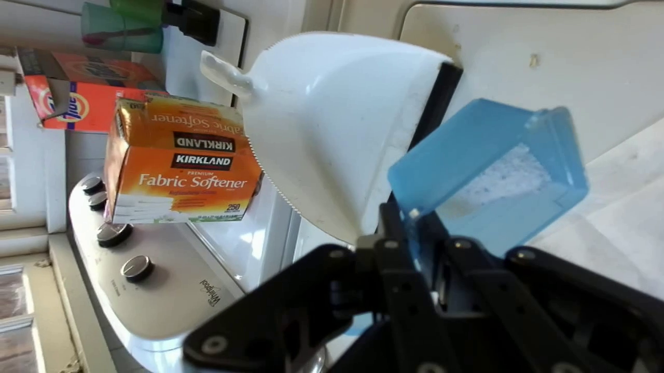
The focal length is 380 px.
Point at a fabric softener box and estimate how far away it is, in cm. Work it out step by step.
Position in the image: (181, 176)
Opposite edges: (183, 98), (185, 222)
Size in pixels = √((185 − 183)² + (222 − 98)²) = 124 px
True size ≈ 17.2 cm
Depth = focal length × true size ÷ size in pixels = 380 × 17.2 ÷ 124 = 52.7 cm
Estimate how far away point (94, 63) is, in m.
0.808
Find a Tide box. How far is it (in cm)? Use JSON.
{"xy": [99, 99], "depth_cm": 72.3}
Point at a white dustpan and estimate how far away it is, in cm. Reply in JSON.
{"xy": [332, 114], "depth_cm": 43.9}
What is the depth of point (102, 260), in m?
0.726
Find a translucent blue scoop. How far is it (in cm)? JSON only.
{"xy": [452, 150], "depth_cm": 16.1}
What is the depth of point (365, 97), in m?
0.400
